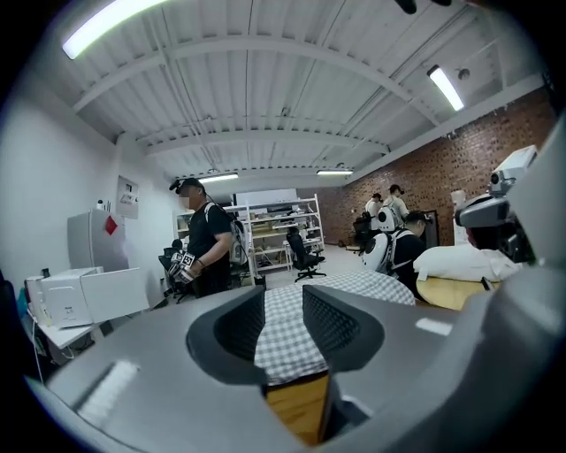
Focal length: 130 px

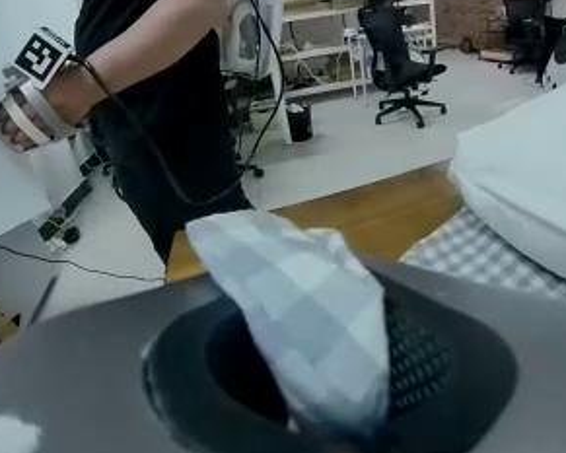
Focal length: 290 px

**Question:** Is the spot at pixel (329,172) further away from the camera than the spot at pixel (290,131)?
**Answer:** no

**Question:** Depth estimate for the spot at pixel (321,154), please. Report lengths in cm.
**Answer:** 206cm

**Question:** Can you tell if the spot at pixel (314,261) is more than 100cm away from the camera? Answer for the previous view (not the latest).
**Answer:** yes

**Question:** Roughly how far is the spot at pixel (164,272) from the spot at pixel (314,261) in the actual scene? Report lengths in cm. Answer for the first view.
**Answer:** 290cm

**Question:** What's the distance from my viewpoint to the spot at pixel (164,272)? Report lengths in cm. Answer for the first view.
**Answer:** 196cm

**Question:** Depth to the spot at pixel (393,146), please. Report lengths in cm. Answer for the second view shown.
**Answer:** 195cm

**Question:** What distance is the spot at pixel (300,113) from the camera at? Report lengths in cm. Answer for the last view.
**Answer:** 216cm

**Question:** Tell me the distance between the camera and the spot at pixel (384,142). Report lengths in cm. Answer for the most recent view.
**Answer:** 201cm

